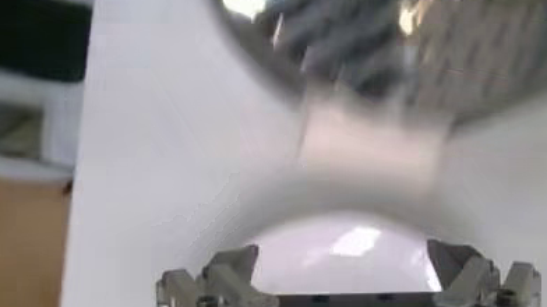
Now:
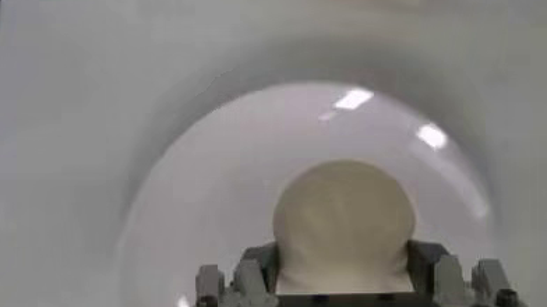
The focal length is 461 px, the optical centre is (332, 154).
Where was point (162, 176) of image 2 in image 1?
hidden
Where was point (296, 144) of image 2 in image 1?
[315, 268]
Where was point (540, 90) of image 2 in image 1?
[541, 210]
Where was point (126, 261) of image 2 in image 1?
out of view
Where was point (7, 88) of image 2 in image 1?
[76, 221]
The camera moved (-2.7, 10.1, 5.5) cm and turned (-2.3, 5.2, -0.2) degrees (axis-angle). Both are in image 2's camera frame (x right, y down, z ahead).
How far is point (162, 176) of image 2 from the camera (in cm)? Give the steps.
Match in image 1: hidden, so can't triangulate
Depth ≈ 36.6 cm
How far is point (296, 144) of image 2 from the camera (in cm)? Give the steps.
Match in image 1: (315, 268)
Lens distortion: small
With the camera's turn undone = (315, 268) rotated by (2.3, -5.2, 0.2) degrees = (273, 249)
Parallax in y = 249 − 144 = 105 px
Pixels from centre = 249 − 154 = 95 px
Depth = (focal length × move down − pixels from centre × move ahead) ÷ parallax = (461 × 10.1 − 95 × 5.5) ÷ 105 = (4656.1 − 522.5) ÷ 105 = 4133.6 ÷ 105 = 39.4 cm
